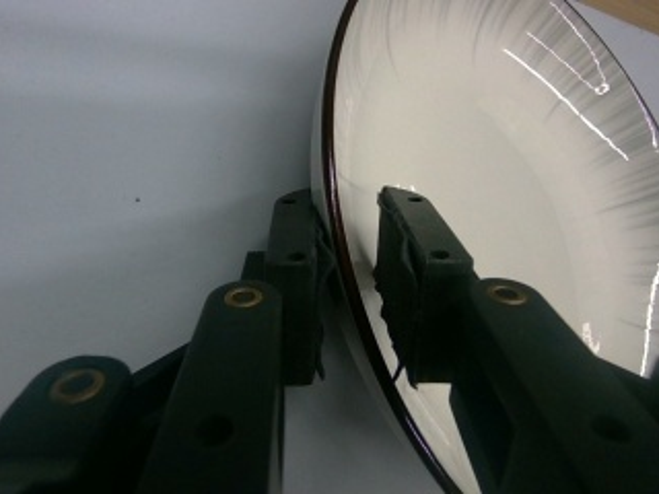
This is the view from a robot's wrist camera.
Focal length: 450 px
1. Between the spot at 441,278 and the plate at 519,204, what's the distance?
118 mm
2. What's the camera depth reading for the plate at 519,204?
172 mm
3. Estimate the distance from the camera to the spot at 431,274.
70 mm
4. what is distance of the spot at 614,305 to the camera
178 mm
